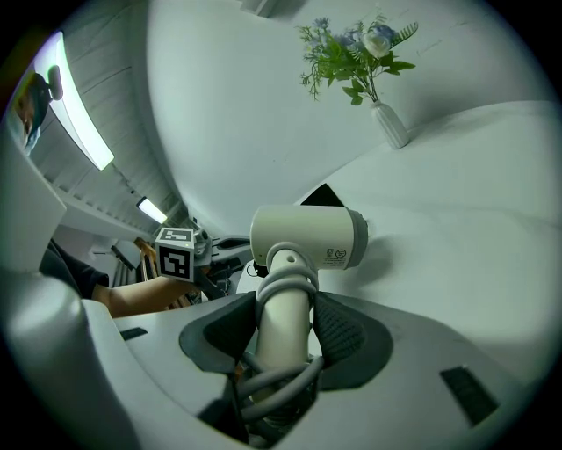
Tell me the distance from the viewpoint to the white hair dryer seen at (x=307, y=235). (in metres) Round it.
0.12 metres
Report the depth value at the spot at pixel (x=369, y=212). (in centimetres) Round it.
23 centimetres
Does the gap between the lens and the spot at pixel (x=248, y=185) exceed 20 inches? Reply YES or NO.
YES
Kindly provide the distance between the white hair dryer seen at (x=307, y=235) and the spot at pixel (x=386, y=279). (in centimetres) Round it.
12 centimetres
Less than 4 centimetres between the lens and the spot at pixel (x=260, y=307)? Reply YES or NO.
NO
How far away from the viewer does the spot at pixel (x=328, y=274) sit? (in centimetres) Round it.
21 centimetres
